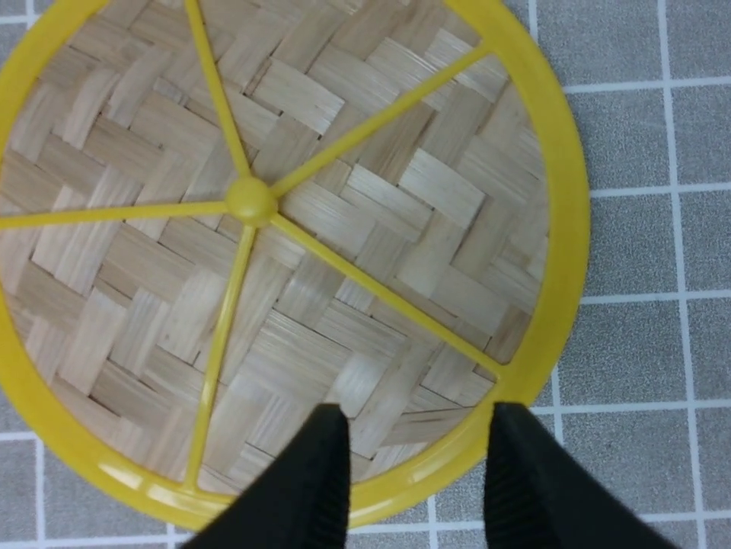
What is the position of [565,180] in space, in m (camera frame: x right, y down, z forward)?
(0.066, -0.031, 0.223)

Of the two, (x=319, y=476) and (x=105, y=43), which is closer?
(x=319, y=476)

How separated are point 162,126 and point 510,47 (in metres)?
0.12

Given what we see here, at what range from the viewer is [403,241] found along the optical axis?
0.711ft

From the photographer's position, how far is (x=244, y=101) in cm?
22.4

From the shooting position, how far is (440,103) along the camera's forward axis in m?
0.22

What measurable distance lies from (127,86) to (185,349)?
0.09 meters

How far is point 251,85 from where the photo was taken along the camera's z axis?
22.5 centimetres

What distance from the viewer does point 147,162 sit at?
0.737 ft

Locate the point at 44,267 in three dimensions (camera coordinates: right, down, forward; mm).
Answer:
(-102, -2, 227)

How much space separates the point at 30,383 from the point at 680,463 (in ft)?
0.72

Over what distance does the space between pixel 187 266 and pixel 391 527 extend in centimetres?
11.2

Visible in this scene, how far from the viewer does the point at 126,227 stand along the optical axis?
222mm

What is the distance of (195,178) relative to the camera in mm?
223

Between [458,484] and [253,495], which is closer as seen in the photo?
[253,495]

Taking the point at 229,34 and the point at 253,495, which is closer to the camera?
the point at 253,495

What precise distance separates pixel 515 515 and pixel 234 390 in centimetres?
13.9

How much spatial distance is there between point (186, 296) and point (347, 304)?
5.0 centimetres

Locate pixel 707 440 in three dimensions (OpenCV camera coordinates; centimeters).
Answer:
(11.9, 5.8, 23.4)

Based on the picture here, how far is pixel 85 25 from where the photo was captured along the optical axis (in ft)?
0.77

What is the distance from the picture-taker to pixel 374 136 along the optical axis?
219mm
